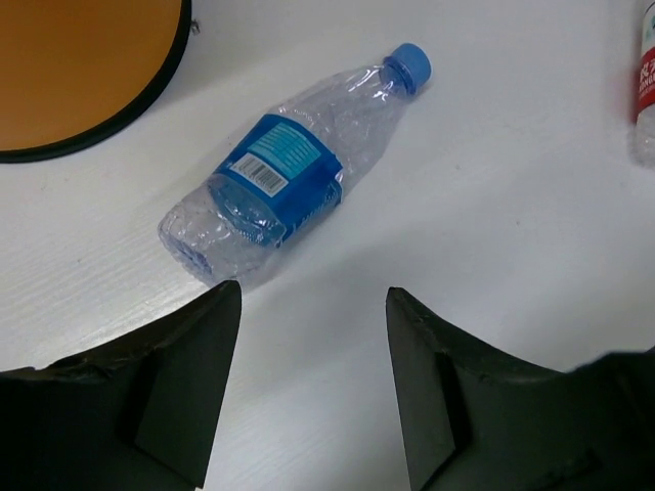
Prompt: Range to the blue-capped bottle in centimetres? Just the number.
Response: 24.9

